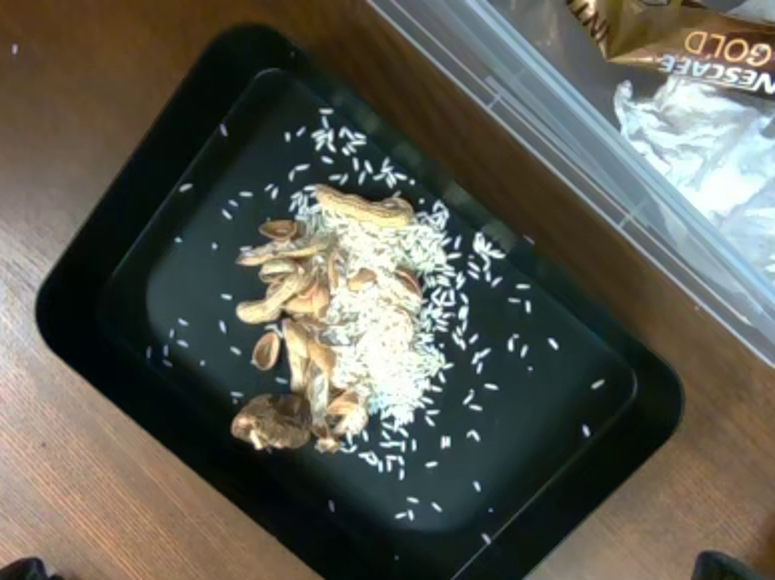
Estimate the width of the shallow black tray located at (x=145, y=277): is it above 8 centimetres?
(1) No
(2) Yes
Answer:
2
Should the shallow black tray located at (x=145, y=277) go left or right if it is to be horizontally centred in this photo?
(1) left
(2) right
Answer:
2
